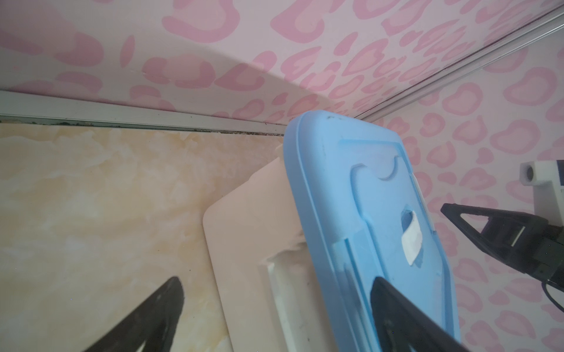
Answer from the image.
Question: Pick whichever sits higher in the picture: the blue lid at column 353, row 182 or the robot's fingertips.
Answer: the blue lid at column 353, row 182

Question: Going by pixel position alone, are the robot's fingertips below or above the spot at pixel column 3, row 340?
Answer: above

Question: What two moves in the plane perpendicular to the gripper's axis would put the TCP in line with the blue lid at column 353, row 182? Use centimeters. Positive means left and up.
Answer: -5.3, 2.6

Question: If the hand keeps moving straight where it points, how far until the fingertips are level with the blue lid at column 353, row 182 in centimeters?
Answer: 5.1

